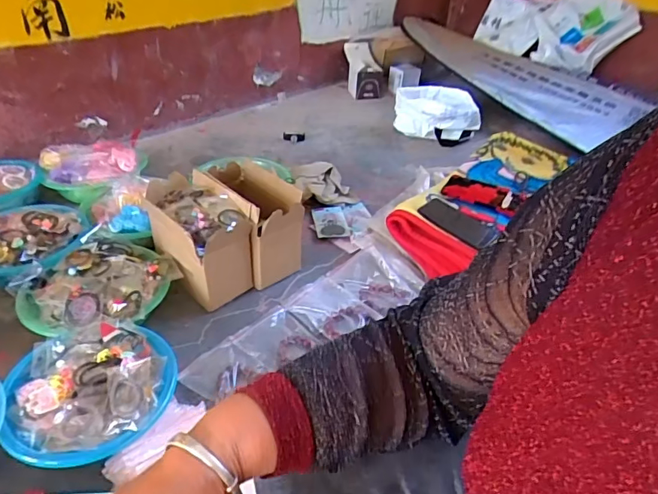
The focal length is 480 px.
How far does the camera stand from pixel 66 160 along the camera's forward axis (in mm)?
1155

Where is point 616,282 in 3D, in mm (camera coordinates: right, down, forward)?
(141, 17, 234)

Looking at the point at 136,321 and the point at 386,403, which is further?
the point at 136,321

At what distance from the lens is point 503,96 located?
1740 millimetres

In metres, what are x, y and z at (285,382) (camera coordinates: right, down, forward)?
(-0.031, 0.099, 0.349)

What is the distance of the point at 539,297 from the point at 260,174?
766 millimetres

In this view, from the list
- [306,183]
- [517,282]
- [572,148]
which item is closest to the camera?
[517,282]

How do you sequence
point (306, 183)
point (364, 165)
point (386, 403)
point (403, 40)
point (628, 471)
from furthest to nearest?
point (403, 40) > point (364, 165) > point (306, 183) > point (386, 403) > point (628, 471)

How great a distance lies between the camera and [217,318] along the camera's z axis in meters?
0.883

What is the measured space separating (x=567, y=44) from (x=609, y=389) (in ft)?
7.288

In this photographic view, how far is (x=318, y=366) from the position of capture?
1.208 ft

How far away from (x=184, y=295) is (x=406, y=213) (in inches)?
18.91

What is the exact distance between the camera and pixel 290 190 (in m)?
0.976

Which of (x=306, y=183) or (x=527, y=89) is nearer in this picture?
(x=306, y=183)

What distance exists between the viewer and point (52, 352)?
2.296ft

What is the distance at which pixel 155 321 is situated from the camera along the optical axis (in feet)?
2.803

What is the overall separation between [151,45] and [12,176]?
0.558 metres

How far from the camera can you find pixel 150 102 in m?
1.512

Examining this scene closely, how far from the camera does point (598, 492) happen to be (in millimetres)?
232

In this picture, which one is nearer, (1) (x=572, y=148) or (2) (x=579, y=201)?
(2) (x=579, y=201)

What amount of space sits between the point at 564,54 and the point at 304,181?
1.516m

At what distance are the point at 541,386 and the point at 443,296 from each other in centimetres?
10.9

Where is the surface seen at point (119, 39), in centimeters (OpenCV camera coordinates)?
(-59.0, -58.2, 134.7)
